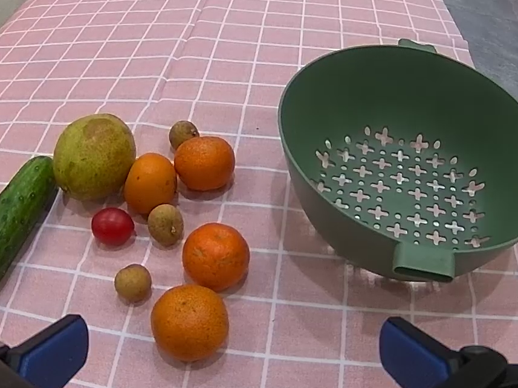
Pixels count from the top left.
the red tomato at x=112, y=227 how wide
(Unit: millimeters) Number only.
31
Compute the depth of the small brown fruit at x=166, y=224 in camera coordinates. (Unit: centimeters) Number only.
31.0
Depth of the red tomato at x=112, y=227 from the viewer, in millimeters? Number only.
311
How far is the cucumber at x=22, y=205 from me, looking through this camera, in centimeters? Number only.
31.5
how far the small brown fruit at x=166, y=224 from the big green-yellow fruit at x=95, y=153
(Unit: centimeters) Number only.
7.2
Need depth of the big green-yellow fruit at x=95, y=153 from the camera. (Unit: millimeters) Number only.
311
